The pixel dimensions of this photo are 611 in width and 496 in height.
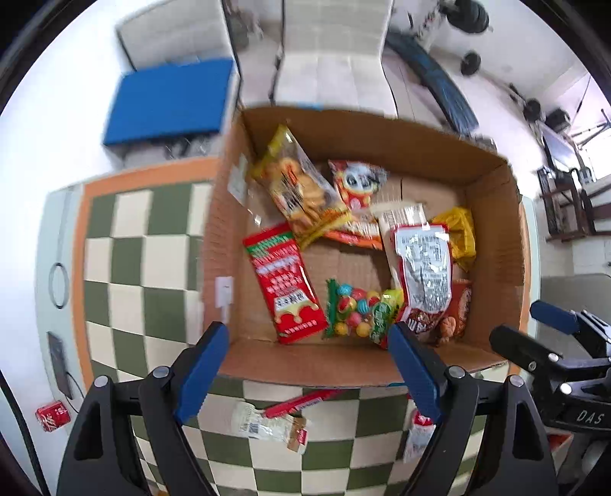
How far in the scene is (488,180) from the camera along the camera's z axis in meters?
0.24

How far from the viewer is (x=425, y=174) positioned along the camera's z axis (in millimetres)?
293

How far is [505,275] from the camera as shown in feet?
0.69

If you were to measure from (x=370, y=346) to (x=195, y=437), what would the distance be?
0.33 m

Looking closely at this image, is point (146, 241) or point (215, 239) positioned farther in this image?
point (146, 241)

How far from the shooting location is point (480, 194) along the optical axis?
10.20 inches

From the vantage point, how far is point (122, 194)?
30.4cm

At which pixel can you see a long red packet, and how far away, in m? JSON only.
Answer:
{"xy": [284, 282], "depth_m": 0.277}

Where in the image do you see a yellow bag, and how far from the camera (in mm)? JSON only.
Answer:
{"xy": [458, 232], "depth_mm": 270}

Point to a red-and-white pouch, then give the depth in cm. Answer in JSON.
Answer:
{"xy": [424, 274], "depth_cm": 25.9}

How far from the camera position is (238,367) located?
0.626 ft

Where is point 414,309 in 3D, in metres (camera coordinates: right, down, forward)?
(0.126, 0.061, 0.253)

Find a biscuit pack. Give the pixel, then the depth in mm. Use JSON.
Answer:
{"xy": [298, 187], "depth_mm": 246}

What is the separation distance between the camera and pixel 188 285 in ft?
0.97

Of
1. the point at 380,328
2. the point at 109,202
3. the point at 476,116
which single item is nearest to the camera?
the point at 380,328

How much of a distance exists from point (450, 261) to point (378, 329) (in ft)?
0.41

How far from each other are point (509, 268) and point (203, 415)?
473mm

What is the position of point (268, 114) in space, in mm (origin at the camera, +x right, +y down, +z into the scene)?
(-41, -151, 211)

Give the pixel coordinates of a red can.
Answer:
(51,414)

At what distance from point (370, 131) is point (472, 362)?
28.1 cm

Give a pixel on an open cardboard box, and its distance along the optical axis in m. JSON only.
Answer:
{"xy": [492, 213], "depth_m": 0.237}

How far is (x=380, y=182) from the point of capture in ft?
0.95
